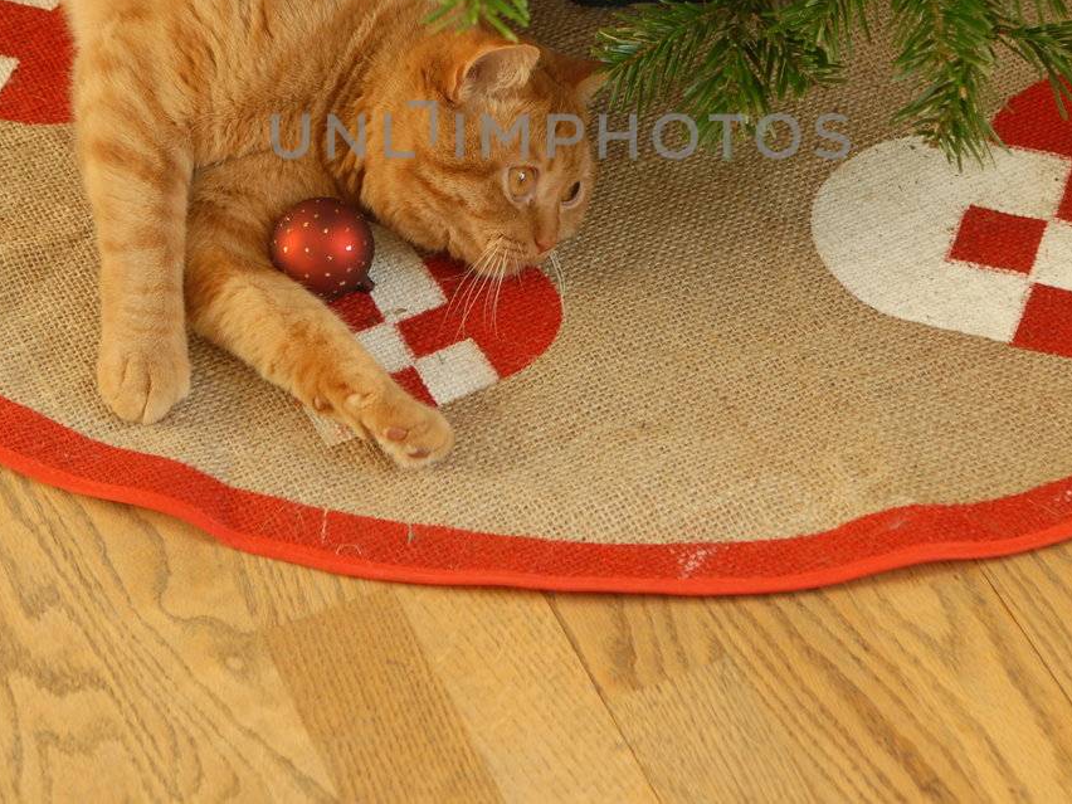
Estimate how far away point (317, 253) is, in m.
1.89
